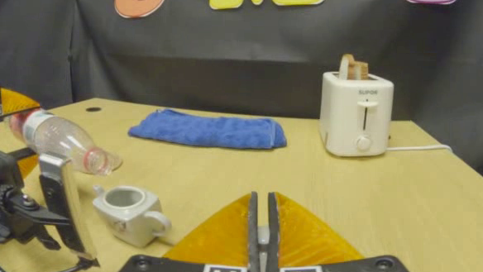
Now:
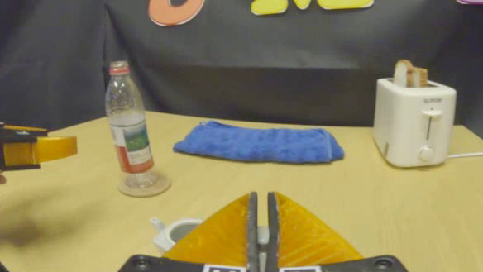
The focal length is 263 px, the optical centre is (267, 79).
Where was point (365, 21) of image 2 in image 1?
[316, 17]
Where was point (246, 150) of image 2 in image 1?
[194, 135]
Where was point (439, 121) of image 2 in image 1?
[376, 113]
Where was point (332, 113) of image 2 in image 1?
[279, 104]
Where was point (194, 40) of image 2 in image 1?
[155, 31]
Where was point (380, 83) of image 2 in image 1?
[325, 76]
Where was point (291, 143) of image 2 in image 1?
[238, 130]
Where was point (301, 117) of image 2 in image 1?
[251, 108]
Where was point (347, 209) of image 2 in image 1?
[279, 190]
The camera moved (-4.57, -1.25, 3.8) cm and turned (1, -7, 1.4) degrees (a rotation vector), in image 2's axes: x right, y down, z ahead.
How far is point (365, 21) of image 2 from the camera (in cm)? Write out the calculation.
Match in image 1: (316, 17)
Lens distortion: too large to triangulate
Depth by eye: about 62.6 cm
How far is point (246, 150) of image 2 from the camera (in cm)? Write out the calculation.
Match in image 1: (194, 135)
Lens distortion: too large to triangulate
Depth by eye: about 51.7 cm
